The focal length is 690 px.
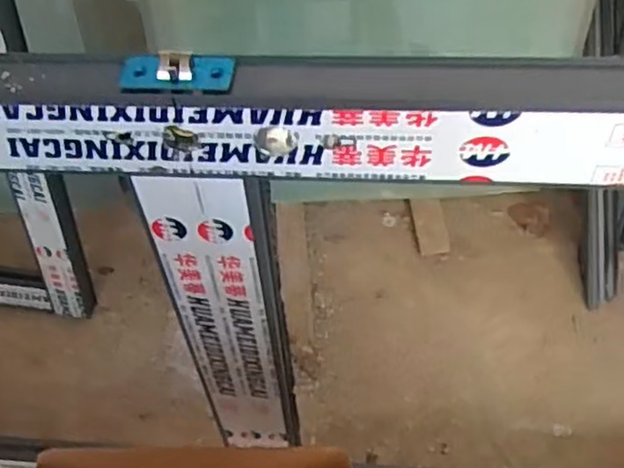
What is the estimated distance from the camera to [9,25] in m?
0.734

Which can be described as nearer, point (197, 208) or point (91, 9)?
point (197, 208)

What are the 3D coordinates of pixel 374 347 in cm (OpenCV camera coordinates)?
(9.0, 16.3, 100.4)

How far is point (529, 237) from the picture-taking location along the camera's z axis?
1121 mm

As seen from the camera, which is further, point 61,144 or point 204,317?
point 204,317

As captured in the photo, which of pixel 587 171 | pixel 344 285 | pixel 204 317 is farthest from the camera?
pixel 344 285

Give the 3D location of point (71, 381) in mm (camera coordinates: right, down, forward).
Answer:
(-366, 225, 1040)

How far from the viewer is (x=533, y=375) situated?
3.232 feet

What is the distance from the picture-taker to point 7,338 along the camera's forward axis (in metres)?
1.087

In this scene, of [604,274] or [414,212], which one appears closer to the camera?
[604,274]

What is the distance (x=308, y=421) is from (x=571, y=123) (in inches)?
27.60

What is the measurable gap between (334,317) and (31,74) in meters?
0.741

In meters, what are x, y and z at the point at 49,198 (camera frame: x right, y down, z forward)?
(-0.344, -0.047, 0.895)

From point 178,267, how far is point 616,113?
0.931 ft

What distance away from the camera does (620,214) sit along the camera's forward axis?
3.435ft

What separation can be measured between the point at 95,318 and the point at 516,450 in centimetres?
63.9

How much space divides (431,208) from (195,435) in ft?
1.705

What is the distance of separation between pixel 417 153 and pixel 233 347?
10.55 inches

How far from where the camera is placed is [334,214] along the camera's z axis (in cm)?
115.7

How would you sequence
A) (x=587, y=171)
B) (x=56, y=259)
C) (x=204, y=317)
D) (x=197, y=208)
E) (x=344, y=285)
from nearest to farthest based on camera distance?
(x=587, y=171) → (x=197, y=208) → (x=204, y=317) → (x=56, y=259) → (x=344, y=285)

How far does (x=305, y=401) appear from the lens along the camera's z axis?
967 millimetres

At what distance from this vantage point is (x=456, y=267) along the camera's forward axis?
1.092 m

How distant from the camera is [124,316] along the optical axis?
1.079 meters
